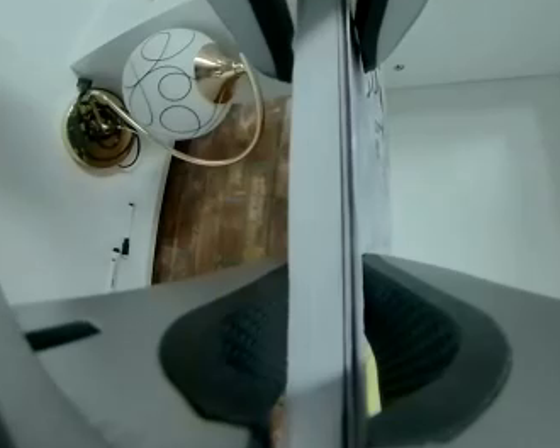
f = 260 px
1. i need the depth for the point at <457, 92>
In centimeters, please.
Around 27.8 cm.
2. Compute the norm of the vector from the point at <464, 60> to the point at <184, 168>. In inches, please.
About 23.8 in.
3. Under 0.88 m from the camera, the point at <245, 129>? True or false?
true
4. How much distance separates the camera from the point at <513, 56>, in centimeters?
19.1 cm from the camera.
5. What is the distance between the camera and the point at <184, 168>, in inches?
Approximately 23.9 in.
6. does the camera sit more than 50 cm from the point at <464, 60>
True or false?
false
